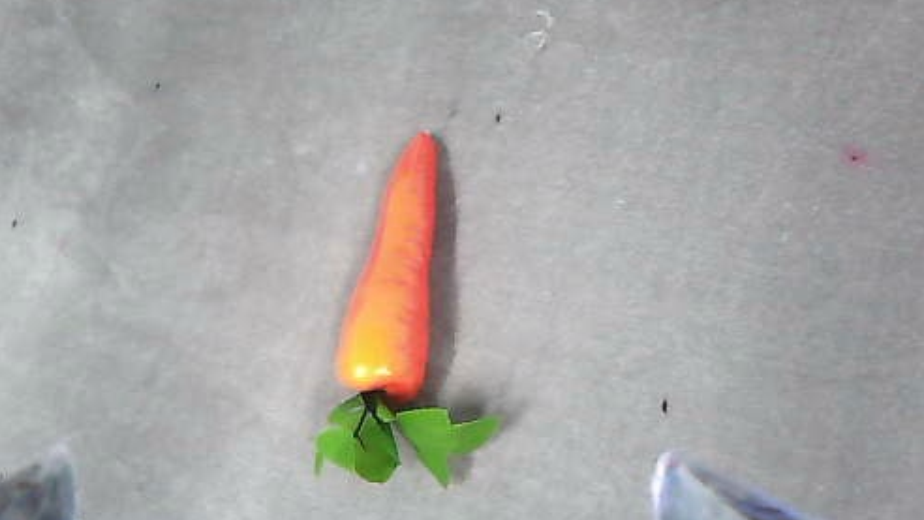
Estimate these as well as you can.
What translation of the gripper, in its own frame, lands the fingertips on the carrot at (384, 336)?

right 0.6 centimetres, down 7.2 centimetres, forward 22.9 centimetres

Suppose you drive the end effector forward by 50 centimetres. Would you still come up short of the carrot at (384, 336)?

no

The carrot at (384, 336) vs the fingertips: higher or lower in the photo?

higher

